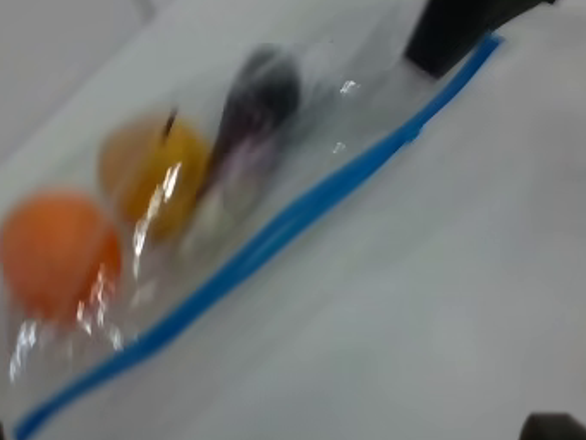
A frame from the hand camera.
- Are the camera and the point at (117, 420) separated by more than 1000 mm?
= No.
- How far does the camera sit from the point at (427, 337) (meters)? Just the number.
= 0.532
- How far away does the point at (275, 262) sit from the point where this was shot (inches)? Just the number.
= 23.8
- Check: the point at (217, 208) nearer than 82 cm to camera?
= Yes.
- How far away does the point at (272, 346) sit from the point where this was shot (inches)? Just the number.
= 22.3
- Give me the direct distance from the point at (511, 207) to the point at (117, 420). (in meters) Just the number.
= 0.244
